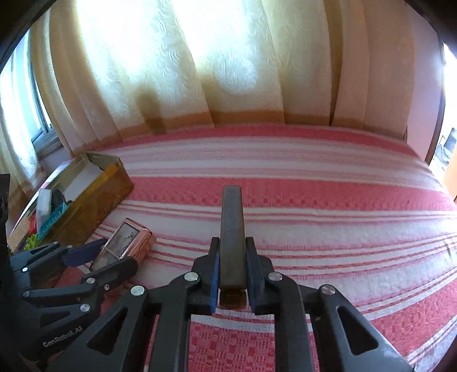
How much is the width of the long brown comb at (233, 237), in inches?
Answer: 0.6in
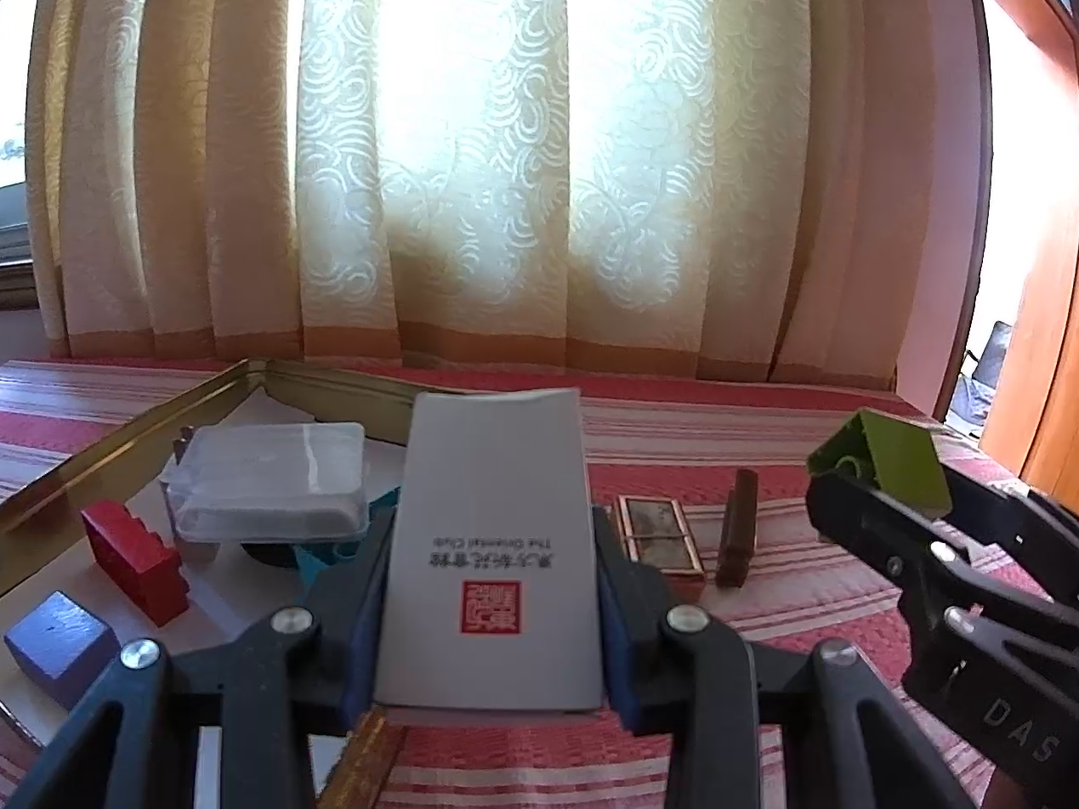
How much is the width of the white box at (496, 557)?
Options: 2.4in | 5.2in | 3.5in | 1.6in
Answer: 1.6in
